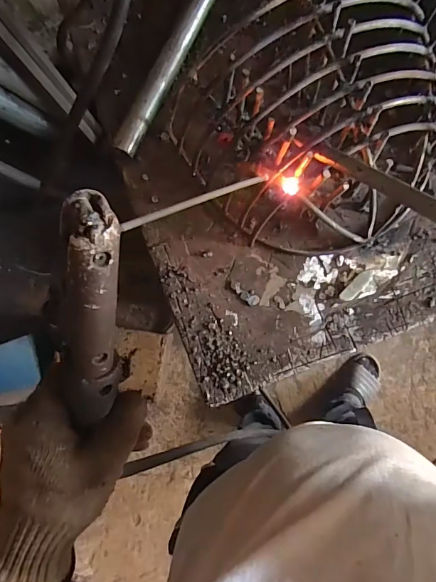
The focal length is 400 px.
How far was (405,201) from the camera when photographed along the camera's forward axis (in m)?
0.245

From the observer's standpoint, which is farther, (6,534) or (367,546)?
(6,534)

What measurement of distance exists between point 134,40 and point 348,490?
17.29 inches

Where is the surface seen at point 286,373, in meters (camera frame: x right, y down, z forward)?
(0.062, 0.074, 0.360)

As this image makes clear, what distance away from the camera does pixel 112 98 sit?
1.281 ft

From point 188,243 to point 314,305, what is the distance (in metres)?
0.129

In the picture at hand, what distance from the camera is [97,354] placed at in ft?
0.783

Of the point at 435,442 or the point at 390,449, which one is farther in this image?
the point at 435,442

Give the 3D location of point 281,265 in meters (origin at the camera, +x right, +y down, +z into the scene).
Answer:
(0.059, -0.024, 0.372)

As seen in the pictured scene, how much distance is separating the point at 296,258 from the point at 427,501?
0.687ft

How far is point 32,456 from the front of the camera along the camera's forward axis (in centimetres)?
25.8

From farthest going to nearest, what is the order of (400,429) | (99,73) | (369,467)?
1. (400,429)
2. (99,73)
3. (369,467)

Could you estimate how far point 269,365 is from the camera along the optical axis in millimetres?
361

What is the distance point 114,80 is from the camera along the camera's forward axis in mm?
392

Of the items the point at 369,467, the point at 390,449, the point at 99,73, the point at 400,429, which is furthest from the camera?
the point at 400,429

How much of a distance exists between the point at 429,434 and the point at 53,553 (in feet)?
4.029

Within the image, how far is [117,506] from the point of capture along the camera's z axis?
4.066 ft

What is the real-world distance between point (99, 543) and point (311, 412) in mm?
748

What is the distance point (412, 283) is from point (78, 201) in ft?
0.983

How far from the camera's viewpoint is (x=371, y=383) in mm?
1192

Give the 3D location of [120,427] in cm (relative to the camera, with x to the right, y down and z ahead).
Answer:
(-6.8, 9.5, 28.3)

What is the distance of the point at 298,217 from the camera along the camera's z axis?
1.223 feet
